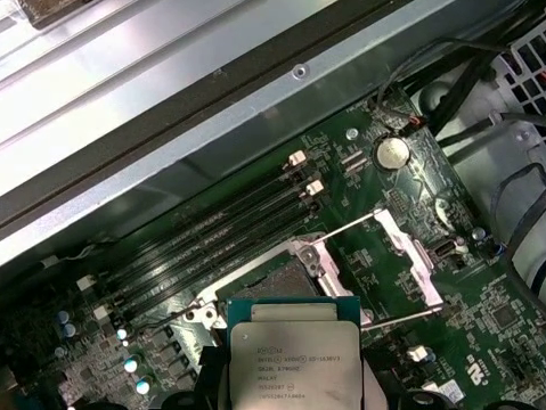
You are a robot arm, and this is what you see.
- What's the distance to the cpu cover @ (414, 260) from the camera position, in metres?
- 0.277 meters, roughly.
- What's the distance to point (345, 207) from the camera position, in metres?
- 0.286 meters, roughly.
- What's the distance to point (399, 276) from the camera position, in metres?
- 0.284 meters, roughly.
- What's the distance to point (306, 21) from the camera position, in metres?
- 0.139 meters, roughly.
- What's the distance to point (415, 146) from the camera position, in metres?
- 0.287 meters, roughly.
